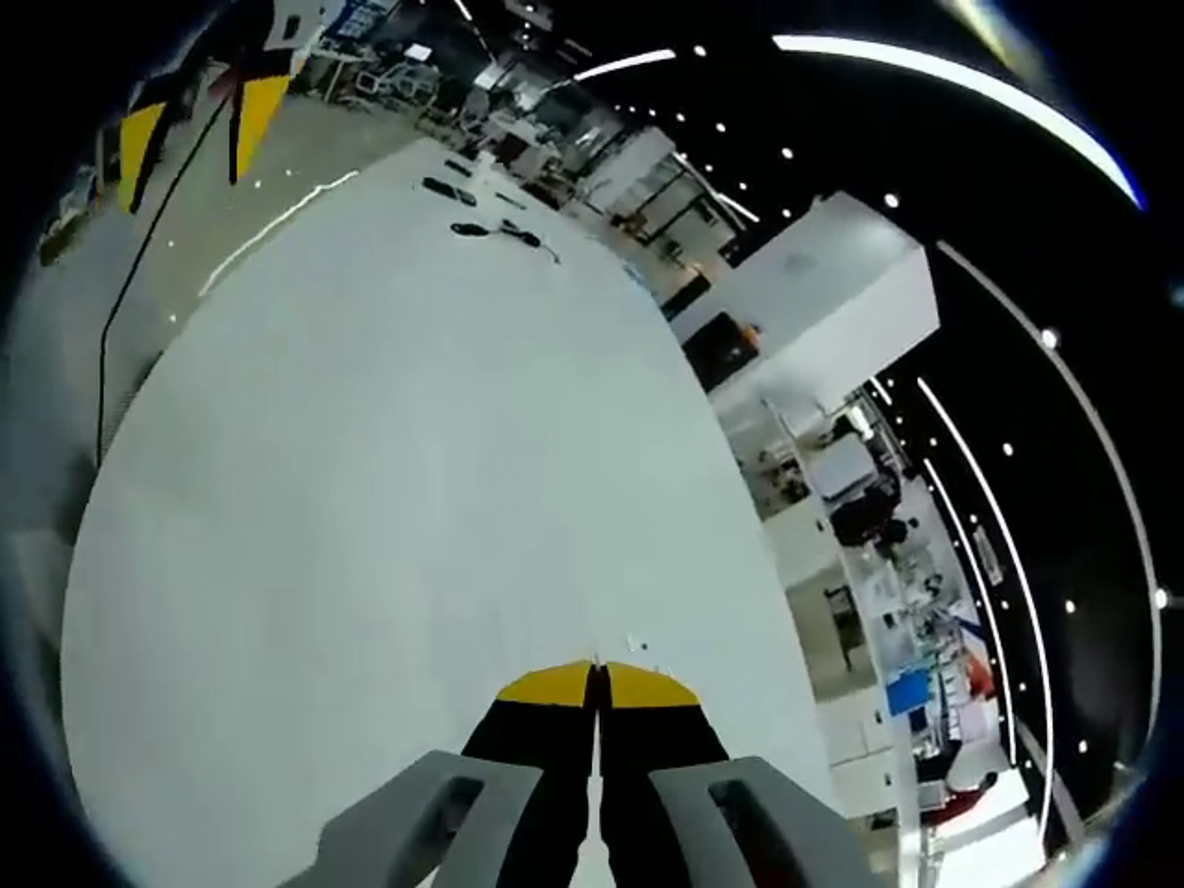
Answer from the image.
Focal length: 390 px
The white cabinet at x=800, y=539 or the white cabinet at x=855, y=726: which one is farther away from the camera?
white cabinet at x=800, y=539
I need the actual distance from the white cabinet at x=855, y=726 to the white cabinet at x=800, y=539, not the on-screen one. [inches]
46.8
